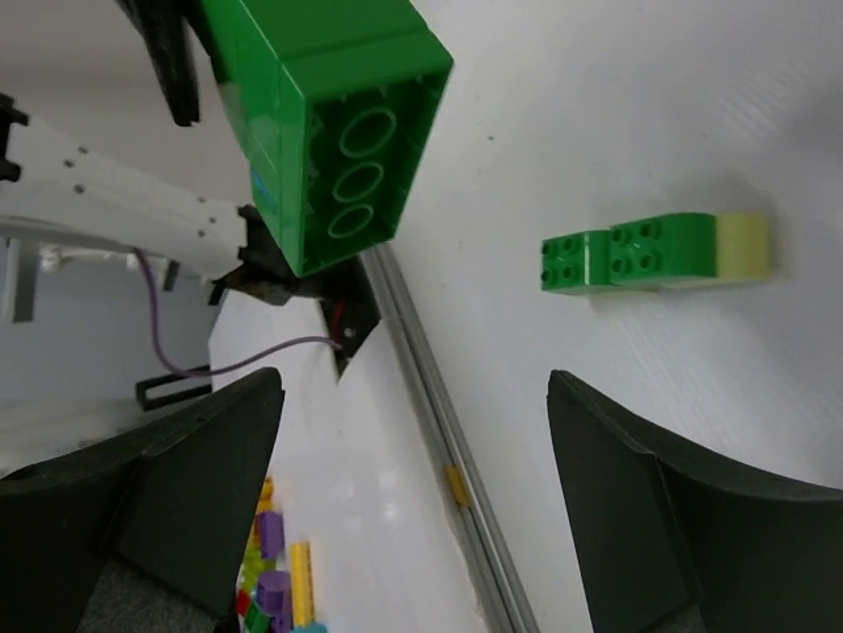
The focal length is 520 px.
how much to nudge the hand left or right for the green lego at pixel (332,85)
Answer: 0.4 in left
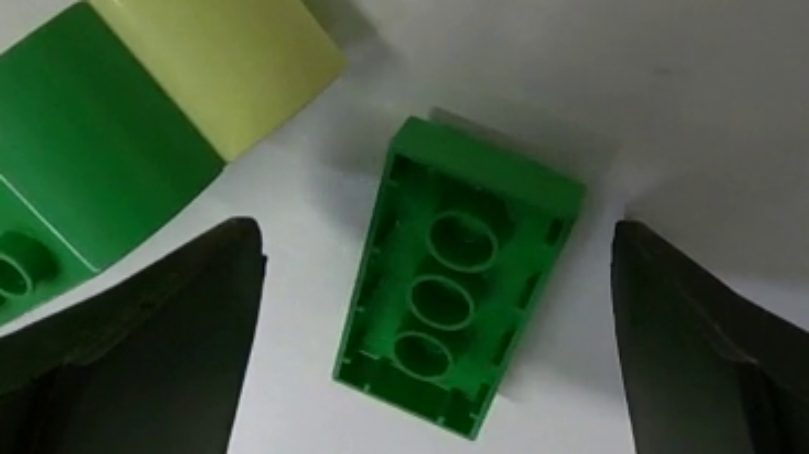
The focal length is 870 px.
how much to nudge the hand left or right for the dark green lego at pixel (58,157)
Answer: 1.9 in left
